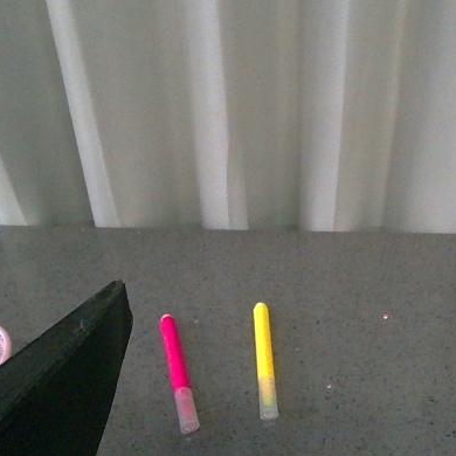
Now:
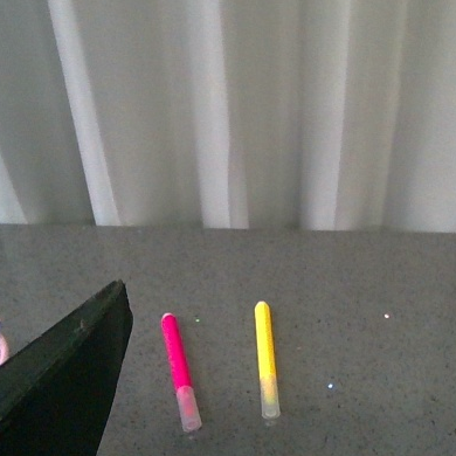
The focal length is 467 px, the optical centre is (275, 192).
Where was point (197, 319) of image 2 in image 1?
[195, 320]
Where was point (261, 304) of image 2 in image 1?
[260, 305]
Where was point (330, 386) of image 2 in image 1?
[328, 387]
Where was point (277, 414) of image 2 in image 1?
[275, 415]
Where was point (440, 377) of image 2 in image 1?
[439, 378]
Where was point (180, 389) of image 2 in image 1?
[178, 391]
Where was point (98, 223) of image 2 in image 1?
[98, 225]
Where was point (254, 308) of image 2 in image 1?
[252, 309]
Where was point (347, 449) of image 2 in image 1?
[346, 450]
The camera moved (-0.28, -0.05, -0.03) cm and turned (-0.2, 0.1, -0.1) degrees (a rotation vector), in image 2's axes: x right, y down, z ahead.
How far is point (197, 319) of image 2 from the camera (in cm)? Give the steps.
In image 1: (195, 320)
Lens distortion: small
With the camera's turn undone = (195, 320) rotated by (0.2, -0.1, 0.1) degrees = (194, 318)
Disparity in x = 194 − 197 = -3 px, too small to triangulate
Estimated depth ≈ 49.7 cm
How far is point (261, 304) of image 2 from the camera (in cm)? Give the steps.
In image 1: (260, 305)
Lens distortion: small
With the camera's turn undone = (260, 305) rotated by (0.2, -0.1, 0.1) degrees = (259, 303)
Disparity in x = 259 − 261 = -2 px, too small to triangulate
Estimated depth ≈ 49.1 cm
